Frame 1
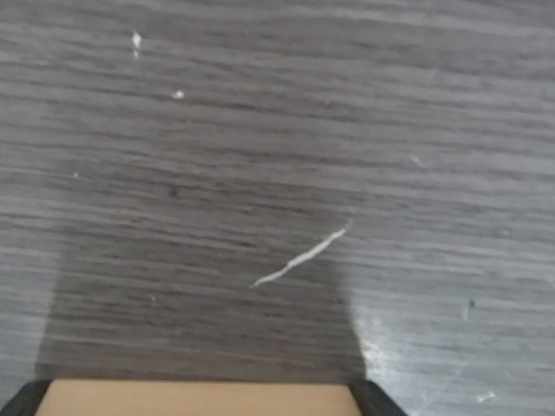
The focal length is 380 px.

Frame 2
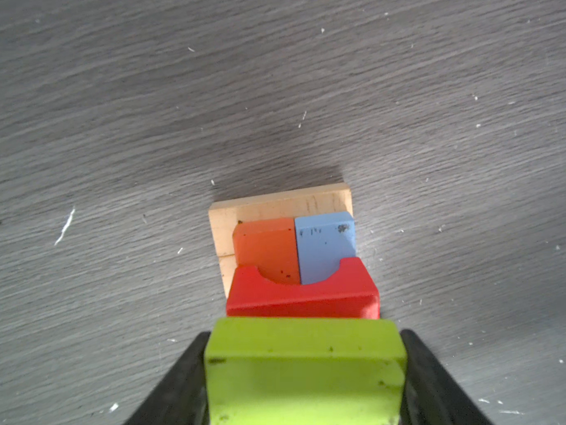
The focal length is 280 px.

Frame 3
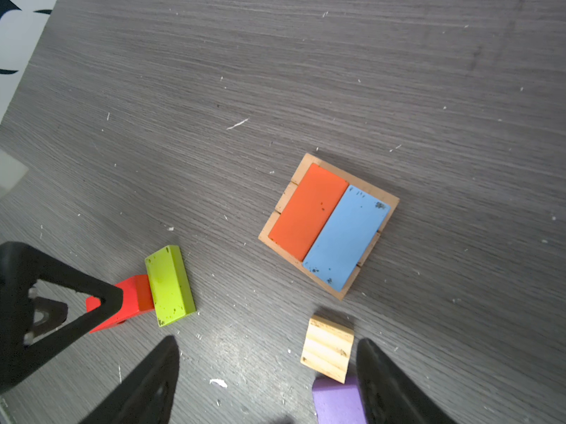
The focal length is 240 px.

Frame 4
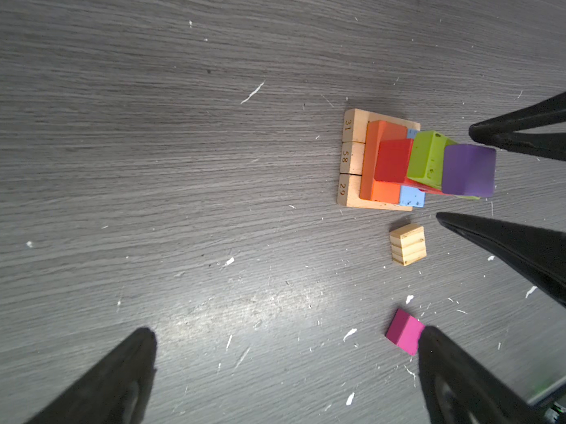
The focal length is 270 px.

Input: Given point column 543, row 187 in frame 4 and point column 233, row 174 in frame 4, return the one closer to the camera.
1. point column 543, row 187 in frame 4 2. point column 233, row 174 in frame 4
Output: 2
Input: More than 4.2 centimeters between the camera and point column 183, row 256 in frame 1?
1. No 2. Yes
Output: 2
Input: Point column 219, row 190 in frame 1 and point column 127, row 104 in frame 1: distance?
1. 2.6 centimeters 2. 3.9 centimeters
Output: 1
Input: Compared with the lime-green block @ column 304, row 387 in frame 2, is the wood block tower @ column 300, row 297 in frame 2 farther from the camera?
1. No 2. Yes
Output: 2
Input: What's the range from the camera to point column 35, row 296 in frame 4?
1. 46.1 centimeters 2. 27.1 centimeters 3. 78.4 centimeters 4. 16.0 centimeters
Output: 4
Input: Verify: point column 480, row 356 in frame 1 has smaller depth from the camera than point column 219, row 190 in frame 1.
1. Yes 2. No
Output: 2
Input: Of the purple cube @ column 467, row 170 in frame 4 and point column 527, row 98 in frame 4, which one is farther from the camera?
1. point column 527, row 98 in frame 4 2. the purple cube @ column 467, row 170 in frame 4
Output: 1
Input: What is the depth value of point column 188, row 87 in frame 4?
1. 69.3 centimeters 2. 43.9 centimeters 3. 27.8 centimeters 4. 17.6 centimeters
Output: 4
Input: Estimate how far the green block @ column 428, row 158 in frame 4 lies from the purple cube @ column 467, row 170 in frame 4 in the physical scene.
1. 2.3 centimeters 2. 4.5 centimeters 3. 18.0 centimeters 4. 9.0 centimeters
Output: 1
